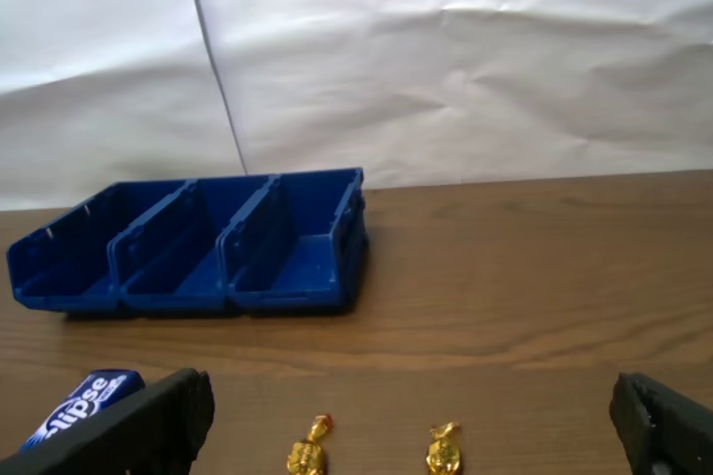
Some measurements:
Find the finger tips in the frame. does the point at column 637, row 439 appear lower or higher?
lower
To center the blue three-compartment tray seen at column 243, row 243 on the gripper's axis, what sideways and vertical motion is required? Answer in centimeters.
left 15.9 cm; down 11.0 cm
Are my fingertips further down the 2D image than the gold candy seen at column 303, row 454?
no
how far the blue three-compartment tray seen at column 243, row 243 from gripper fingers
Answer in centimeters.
~32.6 cm
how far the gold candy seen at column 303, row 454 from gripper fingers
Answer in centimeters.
~20.8 cm
